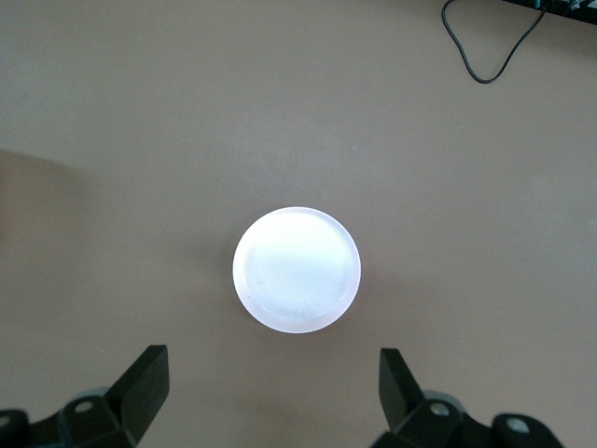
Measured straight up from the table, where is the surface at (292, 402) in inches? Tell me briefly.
Measured up from the table, the surface at (292, 402) is at 0.0 inches.
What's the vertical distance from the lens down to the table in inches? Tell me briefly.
The lens's height over the table is 21.1 inches.
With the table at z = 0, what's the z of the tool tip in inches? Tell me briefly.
The fingertips are 14.8 inches off the table.
